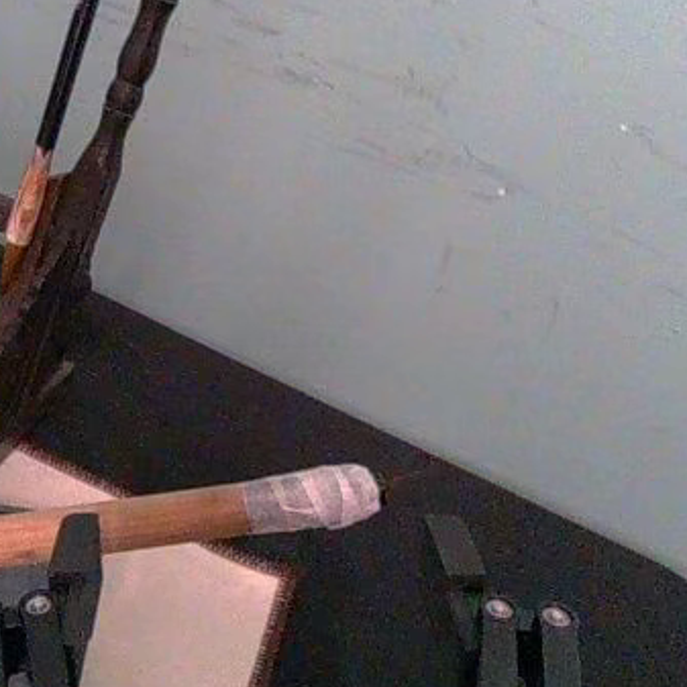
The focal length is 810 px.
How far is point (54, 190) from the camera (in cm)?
29.1
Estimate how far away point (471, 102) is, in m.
0.402
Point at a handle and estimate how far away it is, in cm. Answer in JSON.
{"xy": [333, 498], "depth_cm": 20.1}
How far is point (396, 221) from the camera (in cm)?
43.3
